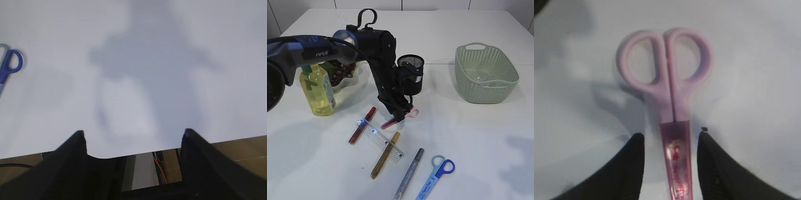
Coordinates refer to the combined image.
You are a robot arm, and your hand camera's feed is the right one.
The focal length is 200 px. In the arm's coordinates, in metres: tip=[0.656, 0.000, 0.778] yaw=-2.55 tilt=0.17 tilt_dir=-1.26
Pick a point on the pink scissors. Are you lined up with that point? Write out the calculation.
Pink scissors: pixel (667, 83)
Going straight down, the gripper lands at: (671, 144)
Gap right in the picture ≈ -0.003 m
Gap up in the picture ≈ 0.037 m
Picture right, in the arm's axes = (cos(yaw), sin(yaw)) = (cos(-2.55), sin(-2.55)) = (-0.830, -0.558)
Picture up, in the arm's axes = (-sin(yaw), cos(yaw)) = (0.558, -0.830)
Move = gap right × picture right + gap up × picture up = -0.003 × (-0.830, -0.558) + 0.037 × (0.558, -0.830) = (0.023, -0.029) m
New position = tip + move = (0.656, 0.000) + (0.023, -0.029) = (0.679, -0.029) m
Length of the move = √(0.023² + (-0.029)²) = 0.037 m
Lined up (within 0.02 m)? 0.037 ≥ 0.02, so no
